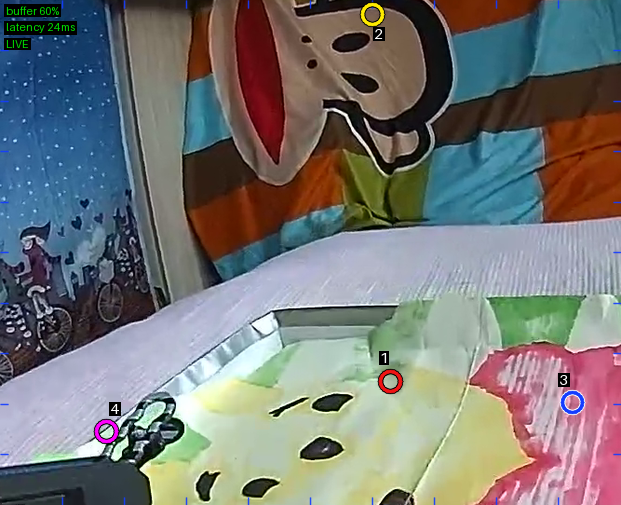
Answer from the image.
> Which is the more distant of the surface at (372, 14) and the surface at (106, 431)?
the surface at (372, 14)
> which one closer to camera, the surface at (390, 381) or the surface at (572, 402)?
the surface at (572, 402)
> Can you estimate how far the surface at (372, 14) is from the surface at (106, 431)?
roughly 148.0 cm
